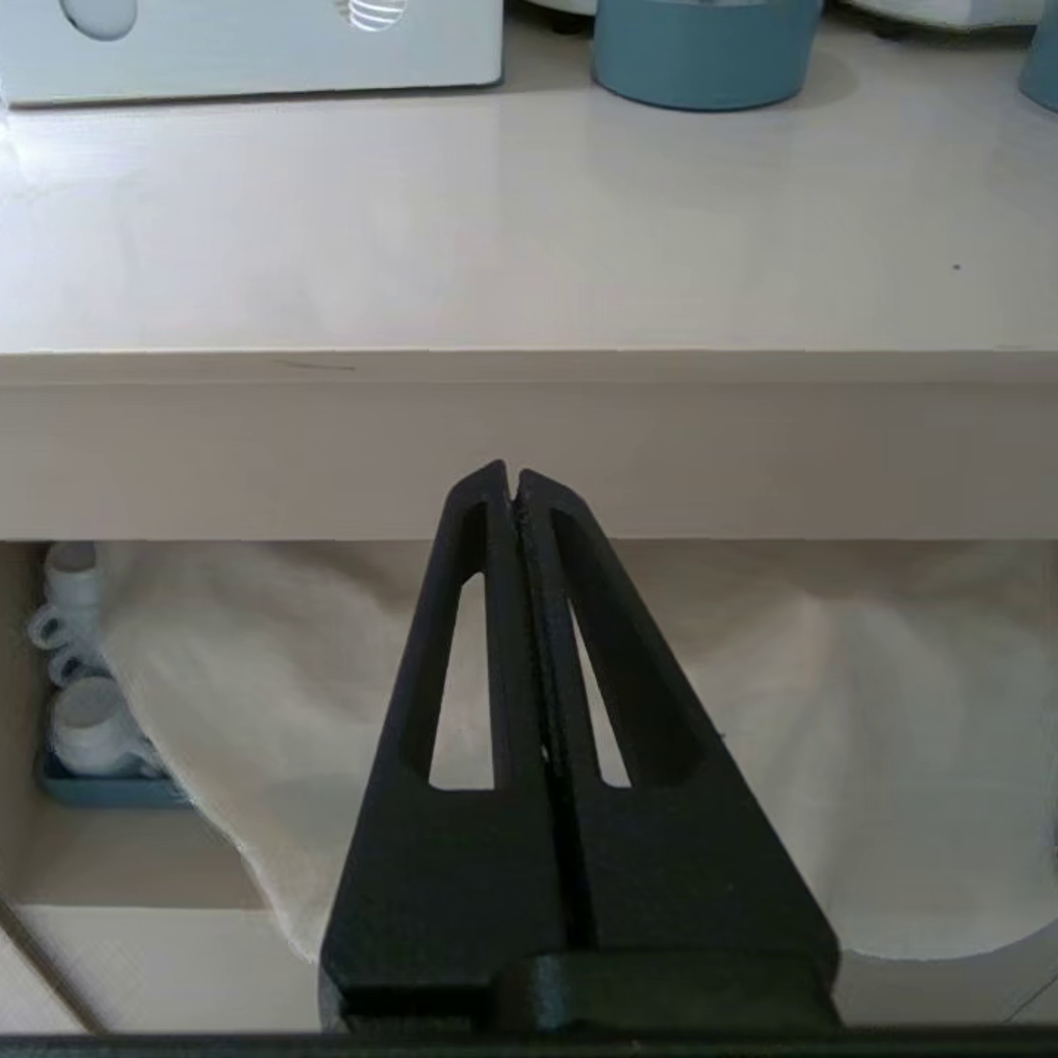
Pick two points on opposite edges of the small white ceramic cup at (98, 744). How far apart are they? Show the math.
True size ≈ 7.8 cm
Edges: (70, 685), (114, 777)
Size in pixels = √((114 - 70)² + (777 - 685)²) = 102 px
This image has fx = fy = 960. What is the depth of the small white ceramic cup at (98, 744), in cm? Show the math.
Distance = focal length × true size / size in pixels = 960 × 7.8 / 102 = 73.4 cm
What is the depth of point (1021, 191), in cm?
42.5
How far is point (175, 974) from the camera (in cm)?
78.9
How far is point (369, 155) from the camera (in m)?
0.47
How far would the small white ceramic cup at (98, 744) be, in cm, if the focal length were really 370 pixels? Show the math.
Distance = focal length × true size / size in pixels = 370 × 7.8 / 102 = 28.3 cm
